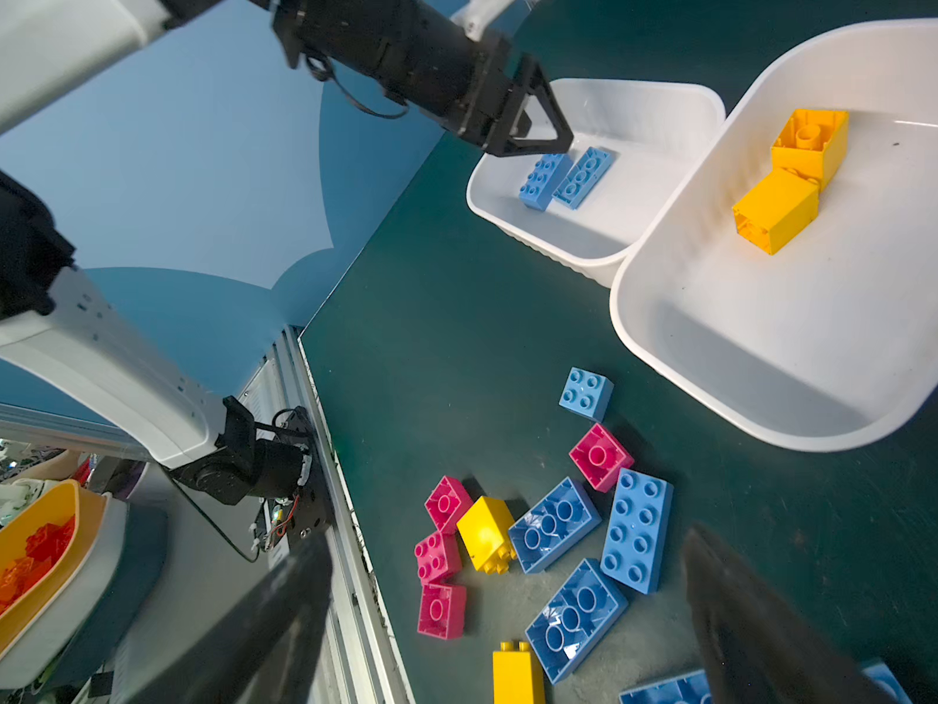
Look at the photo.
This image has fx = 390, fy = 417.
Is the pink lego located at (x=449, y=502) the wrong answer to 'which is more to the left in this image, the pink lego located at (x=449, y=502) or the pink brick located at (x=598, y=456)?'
No.
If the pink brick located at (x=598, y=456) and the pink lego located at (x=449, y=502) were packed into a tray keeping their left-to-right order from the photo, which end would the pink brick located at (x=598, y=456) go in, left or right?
Right.
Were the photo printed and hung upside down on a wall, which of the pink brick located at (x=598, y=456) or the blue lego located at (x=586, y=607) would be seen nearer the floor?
The pink brick.
